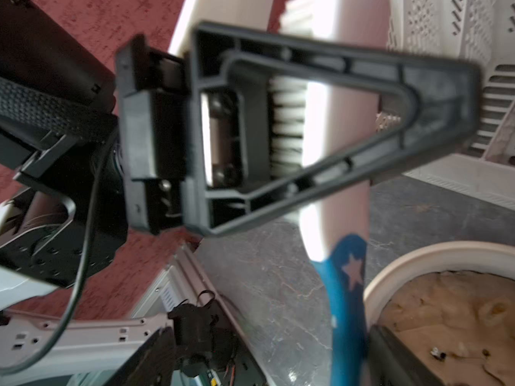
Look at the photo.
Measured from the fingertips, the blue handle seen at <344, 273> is 3.8 centimeters away.
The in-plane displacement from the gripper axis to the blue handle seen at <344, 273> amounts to 2.6 centimeters to the right and 2.7 centimeters up.
